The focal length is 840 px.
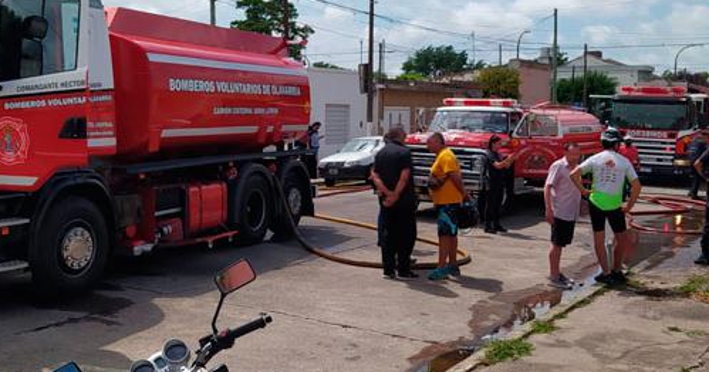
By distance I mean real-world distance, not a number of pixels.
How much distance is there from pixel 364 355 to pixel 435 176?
11.7 ft

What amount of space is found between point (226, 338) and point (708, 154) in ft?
31.8

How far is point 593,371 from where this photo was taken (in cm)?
652

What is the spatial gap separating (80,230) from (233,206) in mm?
3373

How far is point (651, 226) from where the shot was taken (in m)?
15.5

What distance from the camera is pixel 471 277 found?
34.2 feet

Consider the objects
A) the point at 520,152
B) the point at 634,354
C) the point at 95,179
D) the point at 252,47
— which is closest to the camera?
the point at 634,354

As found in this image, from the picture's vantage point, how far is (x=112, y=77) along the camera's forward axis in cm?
906

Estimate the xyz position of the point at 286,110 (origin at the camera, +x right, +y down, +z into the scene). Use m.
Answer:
(-1.06, -1.18, 13.05)

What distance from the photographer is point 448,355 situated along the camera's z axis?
7.15m

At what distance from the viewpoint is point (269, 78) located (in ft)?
41.0

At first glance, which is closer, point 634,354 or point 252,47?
point 634,354

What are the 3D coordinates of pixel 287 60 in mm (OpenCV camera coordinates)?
(-1077, -2030, 13532)

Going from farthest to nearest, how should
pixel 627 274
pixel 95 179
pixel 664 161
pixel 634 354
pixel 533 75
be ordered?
pixel 533 75 > pixel 664 161 > pixel 627 274 > pixel 95 179 > pixel 634 354

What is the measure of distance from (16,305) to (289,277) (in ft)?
10.4

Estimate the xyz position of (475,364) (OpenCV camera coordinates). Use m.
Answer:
(0.94, 1.38, 6.61)

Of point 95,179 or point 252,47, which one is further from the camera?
point 252,47

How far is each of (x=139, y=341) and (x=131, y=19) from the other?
4.35 metres

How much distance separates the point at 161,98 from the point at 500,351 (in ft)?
16.6

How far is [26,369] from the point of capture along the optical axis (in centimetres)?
629

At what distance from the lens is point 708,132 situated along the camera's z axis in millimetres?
24002

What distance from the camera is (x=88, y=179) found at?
861cm

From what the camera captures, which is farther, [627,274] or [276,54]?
[276,54]
